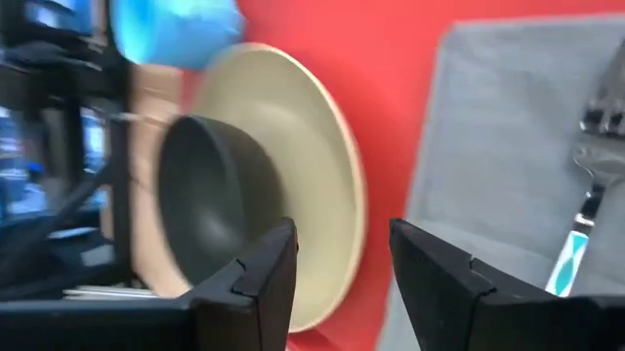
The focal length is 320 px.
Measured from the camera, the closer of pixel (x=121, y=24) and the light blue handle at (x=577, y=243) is the light blue handle at (x=577, y=243).
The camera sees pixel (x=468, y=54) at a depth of 17.7 centimetres.
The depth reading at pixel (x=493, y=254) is 17.7 centimetres.
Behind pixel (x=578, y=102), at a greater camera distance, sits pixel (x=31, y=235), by 35.6 centimetres.
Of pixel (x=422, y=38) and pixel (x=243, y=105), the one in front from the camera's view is pixel (x=422, y=38).
